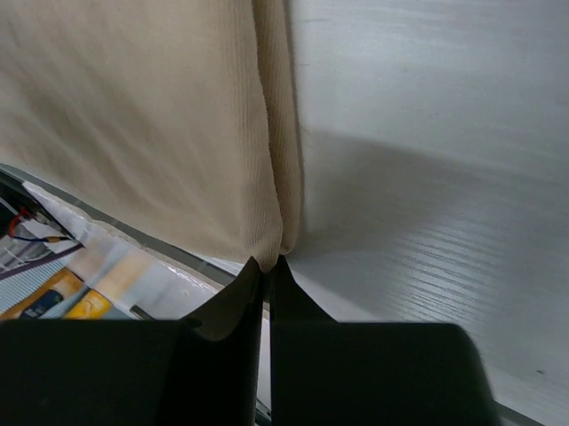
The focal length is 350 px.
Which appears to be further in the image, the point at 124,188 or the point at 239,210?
the point at 124,188

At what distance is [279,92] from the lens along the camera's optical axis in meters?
0.08

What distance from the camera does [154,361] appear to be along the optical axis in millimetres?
31

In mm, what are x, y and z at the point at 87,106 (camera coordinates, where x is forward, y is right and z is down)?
(140, -80, -46)

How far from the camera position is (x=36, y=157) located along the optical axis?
0.769 ft

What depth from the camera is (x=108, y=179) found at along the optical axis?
0.19 m

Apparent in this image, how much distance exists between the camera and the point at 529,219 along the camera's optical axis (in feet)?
0.23

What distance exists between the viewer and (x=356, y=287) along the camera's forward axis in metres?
0.13

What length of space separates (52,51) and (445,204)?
14.3 centimetres

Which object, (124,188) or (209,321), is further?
(124,188)

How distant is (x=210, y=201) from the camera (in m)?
0.14

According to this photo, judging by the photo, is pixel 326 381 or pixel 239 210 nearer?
pixel 326 381

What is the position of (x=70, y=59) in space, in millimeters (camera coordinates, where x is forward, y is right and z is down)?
(122, -76, -56)

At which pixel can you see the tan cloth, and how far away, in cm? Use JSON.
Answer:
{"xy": [133, 114], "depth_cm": 12.3}

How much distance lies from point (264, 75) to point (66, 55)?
9.0 centimetres

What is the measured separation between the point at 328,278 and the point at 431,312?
0.04 m

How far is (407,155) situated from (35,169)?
0.29 metres

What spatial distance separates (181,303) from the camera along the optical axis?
32.0 cm
